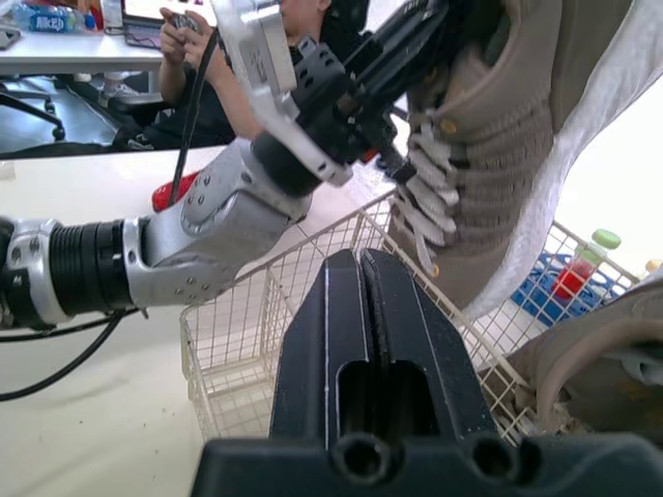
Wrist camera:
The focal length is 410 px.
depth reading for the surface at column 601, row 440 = 52 millimetres
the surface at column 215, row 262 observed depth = 250 millimetres
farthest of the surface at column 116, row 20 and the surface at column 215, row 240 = the surface at column 116, row 20
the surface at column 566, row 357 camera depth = 170 millimetres
